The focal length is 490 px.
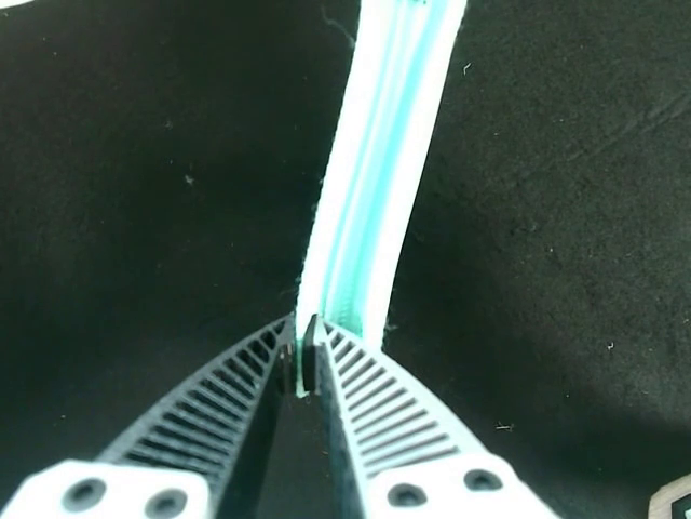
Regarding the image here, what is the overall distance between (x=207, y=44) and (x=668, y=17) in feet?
0.80

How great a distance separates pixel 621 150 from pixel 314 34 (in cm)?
17.3

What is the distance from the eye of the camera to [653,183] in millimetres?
258

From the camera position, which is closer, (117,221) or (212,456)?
(212,456)

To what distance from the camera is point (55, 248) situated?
0.27 metres

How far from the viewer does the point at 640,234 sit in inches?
10.20

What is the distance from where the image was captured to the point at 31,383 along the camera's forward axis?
27.4 cm

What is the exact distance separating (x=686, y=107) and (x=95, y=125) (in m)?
0.32

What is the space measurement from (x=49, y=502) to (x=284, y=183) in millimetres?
210

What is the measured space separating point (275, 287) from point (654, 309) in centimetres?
20.1

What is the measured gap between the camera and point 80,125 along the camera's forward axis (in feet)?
0.89

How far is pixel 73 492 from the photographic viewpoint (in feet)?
0.24

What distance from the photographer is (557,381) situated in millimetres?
261

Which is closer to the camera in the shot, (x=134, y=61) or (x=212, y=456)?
(x=212, y=456)

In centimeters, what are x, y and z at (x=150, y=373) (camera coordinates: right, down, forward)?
(-10.1, 6.7, 27.1)

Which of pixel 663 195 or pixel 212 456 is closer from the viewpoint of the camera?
pixel 212 456

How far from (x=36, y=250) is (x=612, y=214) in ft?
1.02

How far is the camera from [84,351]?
0.27m

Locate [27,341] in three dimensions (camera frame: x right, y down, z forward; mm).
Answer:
(-170, 49, 273)

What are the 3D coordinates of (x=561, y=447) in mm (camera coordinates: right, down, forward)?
(121, 103, 262)

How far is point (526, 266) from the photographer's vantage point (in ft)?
0.86
